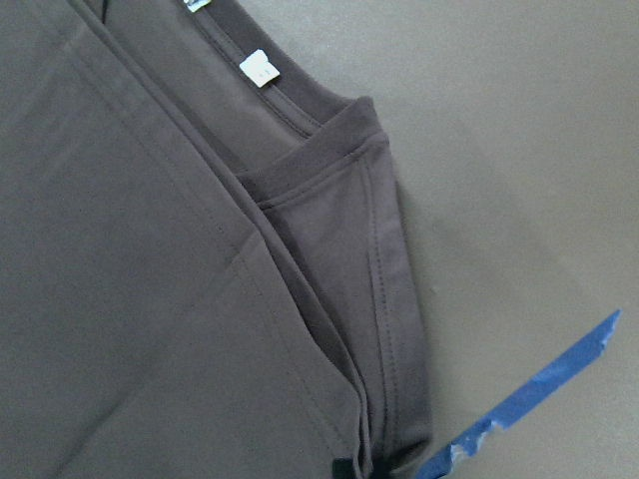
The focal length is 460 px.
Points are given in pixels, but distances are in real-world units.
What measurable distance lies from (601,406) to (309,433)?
12.6 centimetres

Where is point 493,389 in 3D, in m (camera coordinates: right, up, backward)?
(0.075, -0.066, -0.201)

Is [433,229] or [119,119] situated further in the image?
[119,119]

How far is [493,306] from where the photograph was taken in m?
0.204

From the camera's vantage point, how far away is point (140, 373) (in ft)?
0.792

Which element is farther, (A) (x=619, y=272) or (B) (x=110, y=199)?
(B) (x=110, y=199)

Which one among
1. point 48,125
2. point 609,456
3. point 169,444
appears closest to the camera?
point 609,456

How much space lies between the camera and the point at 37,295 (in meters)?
0.255

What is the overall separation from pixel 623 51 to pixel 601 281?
3.99 inches

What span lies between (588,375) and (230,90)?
0.693 feet

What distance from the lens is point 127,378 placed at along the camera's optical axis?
24.3 centimetres

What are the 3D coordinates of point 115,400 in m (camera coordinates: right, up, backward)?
(-0.108, -0.086, -0.242)

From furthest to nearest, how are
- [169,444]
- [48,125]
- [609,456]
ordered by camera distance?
[48,125]
[169,444]
[609,456]

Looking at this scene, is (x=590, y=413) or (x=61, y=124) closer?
(x=590, y=413)

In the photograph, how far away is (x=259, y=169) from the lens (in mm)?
227

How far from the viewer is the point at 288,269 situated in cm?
22.2

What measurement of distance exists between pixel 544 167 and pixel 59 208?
0.247 metres

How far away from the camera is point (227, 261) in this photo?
0.232 meters

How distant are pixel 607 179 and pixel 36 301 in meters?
0.293

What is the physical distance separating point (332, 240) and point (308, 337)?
0.155ft

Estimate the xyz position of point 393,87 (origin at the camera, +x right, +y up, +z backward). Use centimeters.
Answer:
(3.4, 7.1, -21.7)

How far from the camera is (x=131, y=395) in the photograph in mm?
241

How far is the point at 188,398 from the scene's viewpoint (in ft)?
0.763
